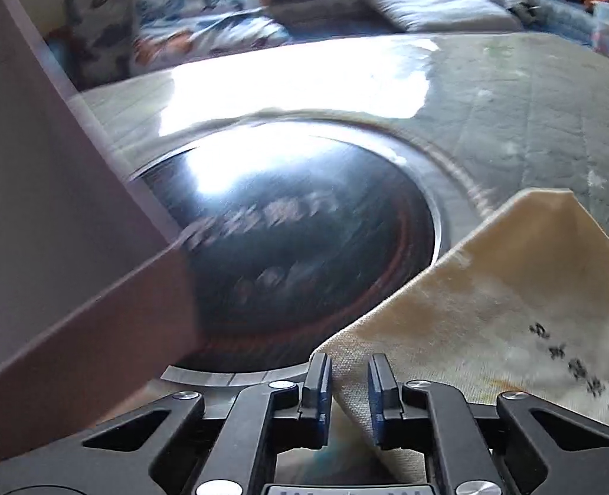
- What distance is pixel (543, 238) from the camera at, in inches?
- It's roughly 7.5 in from the lens.
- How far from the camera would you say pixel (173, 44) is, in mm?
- Estimated at 1372 mm.
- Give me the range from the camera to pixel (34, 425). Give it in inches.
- Somewhere near 5.1 in.
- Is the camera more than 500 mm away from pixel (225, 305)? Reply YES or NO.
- NO
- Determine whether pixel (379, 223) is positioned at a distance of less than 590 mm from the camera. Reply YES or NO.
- YES
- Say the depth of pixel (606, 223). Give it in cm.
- Its depth is about 24.3 cm.
